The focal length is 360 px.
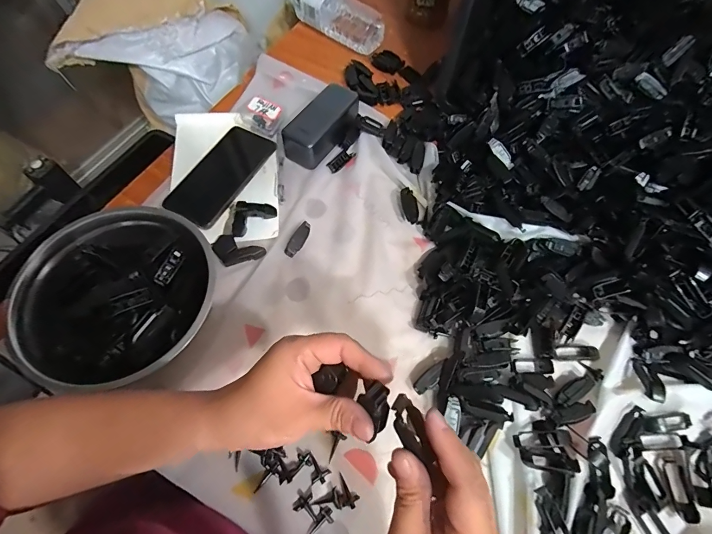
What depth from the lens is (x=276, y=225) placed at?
48.5 cm

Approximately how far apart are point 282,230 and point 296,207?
43 mm

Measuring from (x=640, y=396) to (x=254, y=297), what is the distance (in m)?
0.443

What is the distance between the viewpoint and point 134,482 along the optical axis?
1.257 ft

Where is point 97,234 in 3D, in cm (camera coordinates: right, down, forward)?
(-30.5, -3.8, 42.6)

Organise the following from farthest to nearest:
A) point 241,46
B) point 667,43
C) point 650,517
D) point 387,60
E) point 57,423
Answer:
point 241,46 > point 387,60 > point 667,43 > point 650,517 > point 57,423

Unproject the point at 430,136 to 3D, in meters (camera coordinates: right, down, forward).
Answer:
(0.113, -0.197, 0.545)

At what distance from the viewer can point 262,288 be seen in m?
0.445

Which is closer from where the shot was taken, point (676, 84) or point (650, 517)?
point (650, 517)

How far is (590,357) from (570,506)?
160 mm

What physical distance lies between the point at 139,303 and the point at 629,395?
0.522 metres

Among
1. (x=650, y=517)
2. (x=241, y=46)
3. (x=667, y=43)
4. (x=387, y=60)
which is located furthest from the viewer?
(x=241, y=46)

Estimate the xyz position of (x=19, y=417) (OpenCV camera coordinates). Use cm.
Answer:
(-23.7, 10.6, 25.5)

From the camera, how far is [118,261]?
412mm

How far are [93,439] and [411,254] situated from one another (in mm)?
367

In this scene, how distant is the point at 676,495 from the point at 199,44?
1.261 m

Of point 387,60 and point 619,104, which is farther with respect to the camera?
point 387,60

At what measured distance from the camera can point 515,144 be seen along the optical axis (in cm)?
50.3

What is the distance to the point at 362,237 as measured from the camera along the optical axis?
480 millimetres

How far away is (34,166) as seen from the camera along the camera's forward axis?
3.066 feet

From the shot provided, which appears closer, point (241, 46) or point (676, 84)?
point (676, 84)

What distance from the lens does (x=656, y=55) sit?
0.485 meters

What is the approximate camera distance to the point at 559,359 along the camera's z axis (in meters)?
0.426
